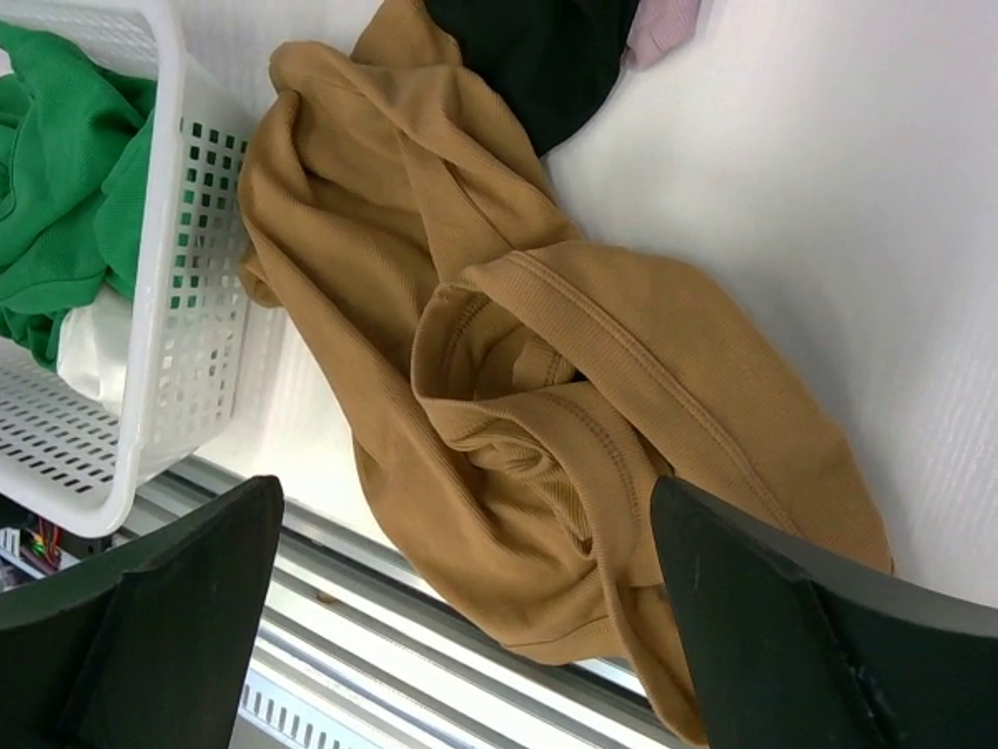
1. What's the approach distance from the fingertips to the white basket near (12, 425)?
17.0 cm.
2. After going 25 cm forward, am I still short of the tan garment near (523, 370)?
No.
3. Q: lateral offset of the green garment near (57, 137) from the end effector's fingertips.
Best guess: 21.7 cm left.
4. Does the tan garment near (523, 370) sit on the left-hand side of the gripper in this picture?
No.
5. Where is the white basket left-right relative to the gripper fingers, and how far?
About 28.4 cm left.
